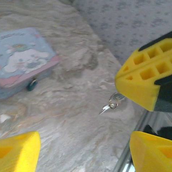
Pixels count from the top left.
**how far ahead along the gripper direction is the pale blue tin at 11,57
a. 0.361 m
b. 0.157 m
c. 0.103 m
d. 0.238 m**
d.

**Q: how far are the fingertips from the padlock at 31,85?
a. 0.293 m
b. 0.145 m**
a.

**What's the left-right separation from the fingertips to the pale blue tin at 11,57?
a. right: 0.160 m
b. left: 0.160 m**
b.

